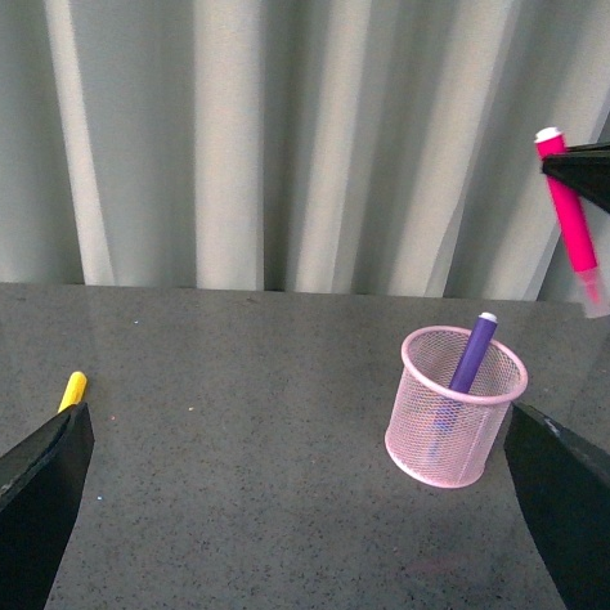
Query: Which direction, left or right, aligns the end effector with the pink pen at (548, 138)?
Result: right
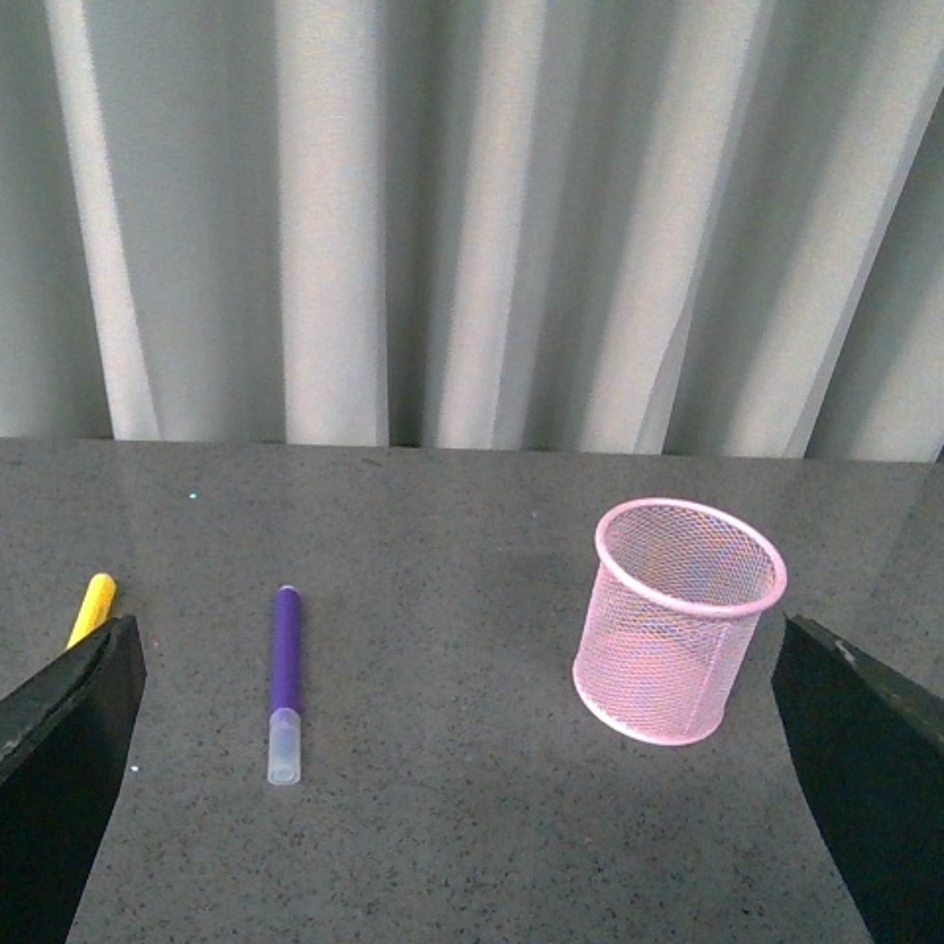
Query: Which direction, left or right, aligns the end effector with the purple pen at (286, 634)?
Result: left
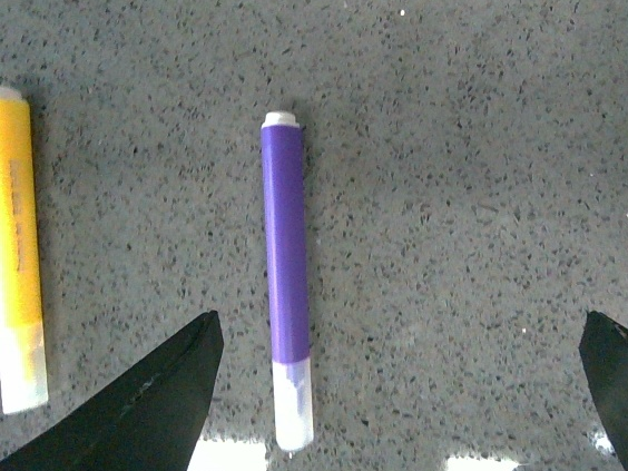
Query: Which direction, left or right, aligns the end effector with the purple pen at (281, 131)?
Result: left
